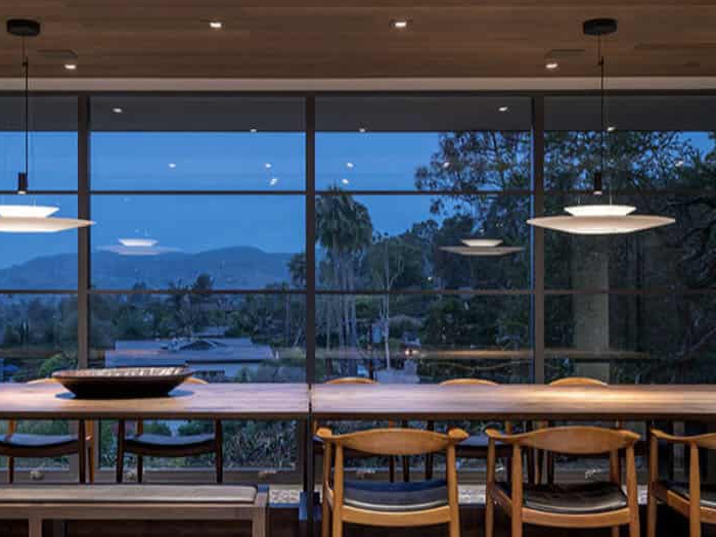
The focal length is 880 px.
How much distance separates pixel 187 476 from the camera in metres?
6.39

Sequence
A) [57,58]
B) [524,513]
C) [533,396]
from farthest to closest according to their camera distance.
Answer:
[57,58] → [533,396] → [524,513]

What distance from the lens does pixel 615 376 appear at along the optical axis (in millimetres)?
6485

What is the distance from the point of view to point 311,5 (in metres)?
4.51

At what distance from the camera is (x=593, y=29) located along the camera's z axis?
4.90m

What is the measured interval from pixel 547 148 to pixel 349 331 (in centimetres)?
198

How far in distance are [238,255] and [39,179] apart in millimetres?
1552

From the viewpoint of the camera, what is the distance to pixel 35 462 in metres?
6.48

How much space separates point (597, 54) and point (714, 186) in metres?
1.68

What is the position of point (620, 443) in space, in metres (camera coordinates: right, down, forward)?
(1.11, 0.74, 3.76)

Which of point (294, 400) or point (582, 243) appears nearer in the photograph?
point (294, 400)

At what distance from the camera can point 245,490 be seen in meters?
3.99

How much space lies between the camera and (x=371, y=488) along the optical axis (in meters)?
4.08

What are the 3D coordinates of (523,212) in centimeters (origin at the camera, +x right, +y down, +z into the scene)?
(121, -41, 652)

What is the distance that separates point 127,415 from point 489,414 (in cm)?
163

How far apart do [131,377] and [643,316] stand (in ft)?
12.7

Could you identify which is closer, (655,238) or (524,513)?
(524,513)

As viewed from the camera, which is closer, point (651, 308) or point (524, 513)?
point (524, 513)

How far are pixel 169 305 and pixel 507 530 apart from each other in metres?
3.13

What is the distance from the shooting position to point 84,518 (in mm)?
3818

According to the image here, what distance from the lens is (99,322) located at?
21.1ft

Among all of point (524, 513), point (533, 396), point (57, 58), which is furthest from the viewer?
point (57, 58)

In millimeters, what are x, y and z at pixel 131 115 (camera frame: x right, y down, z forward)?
(-1656, -1119, 6423)
